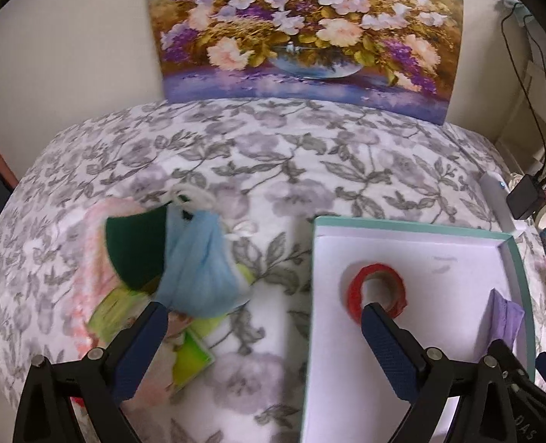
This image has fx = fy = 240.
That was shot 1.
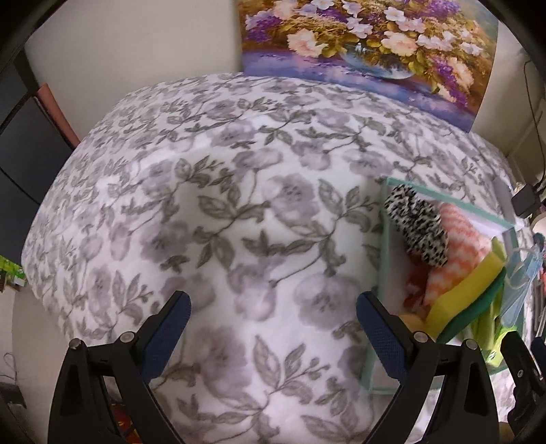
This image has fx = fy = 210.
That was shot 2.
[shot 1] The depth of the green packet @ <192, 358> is 151 mm.
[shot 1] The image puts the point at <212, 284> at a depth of 164 mm.
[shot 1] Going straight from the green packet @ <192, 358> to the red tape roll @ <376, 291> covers 171 mm.
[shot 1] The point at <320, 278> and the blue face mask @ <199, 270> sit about 108 mm from each other.
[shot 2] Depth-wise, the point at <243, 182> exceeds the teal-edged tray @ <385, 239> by 74 mm.
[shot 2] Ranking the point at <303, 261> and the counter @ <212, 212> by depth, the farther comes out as the counter @ <212, 212>.
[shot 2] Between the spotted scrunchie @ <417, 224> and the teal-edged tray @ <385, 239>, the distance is 38 mm.
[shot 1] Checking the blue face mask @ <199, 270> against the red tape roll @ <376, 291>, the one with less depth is the blue face mask.
